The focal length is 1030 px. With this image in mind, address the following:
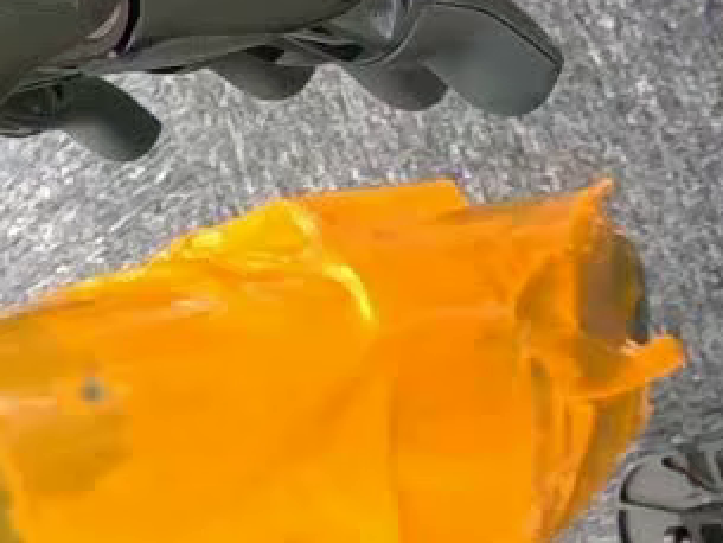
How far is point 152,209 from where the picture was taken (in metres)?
0.78

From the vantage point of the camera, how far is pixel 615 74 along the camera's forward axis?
582mm

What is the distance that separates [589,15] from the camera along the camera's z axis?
590 millimetres

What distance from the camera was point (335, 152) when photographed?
2.246 feet

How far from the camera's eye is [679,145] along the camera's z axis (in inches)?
22.13

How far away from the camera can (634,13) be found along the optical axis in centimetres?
57.5
